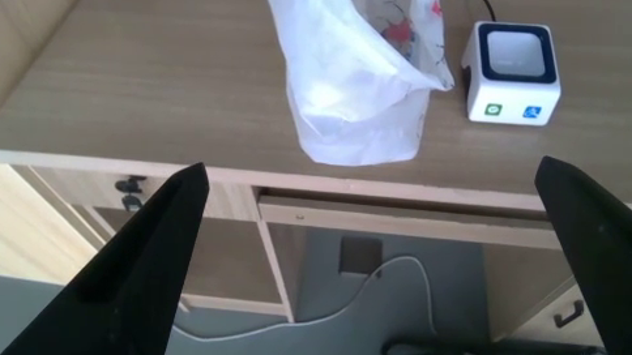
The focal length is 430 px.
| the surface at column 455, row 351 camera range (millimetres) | 1032 |
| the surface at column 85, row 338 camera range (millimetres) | 74 |
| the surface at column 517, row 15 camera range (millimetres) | 649 |
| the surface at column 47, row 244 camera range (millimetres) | 866 |
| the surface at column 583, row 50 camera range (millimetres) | 602 |
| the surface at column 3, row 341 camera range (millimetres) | 1128 |
